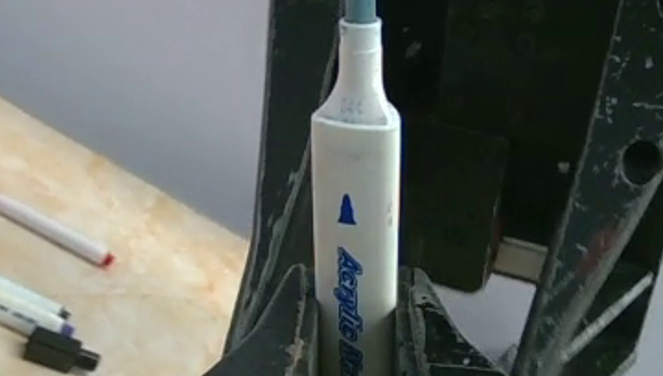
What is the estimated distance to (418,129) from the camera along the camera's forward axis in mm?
197

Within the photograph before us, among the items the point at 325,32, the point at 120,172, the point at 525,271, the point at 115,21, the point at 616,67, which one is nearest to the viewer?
the point at 616,67

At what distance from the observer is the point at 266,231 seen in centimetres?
17.9

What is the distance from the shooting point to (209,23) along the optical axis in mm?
604

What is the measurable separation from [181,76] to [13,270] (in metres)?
0.248

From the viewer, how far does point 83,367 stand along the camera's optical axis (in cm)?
38.2

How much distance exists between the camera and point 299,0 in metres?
0.183

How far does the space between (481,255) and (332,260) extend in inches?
3.76

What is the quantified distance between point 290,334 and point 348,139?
2.8 cm

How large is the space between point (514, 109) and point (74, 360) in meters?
0.269

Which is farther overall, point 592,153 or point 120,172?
point 120,172

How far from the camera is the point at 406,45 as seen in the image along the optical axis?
19.9 cm

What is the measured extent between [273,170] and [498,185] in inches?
2.21

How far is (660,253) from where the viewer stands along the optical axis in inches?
7.31

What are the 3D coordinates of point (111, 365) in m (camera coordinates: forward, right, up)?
(0.400, -0.109, -0.088)

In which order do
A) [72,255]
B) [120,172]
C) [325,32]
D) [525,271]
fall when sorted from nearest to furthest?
1. [325,32]
2. [525,271]
3. [72,255]
4. [120,172]

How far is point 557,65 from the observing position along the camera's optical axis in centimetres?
18.0

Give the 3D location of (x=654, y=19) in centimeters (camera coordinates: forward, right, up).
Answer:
(15.6, 6.5, 3.4)

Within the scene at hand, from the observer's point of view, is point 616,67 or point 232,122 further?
point 232,122

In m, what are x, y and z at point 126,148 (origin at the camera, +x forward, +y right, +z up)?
(0.642, -0.164, 0.032)

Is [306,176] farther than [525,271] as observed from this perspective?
No

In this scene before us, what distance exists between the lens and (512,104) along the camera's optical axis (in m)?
0.188

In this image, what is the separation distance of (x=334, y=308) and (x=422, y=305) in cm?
1.3
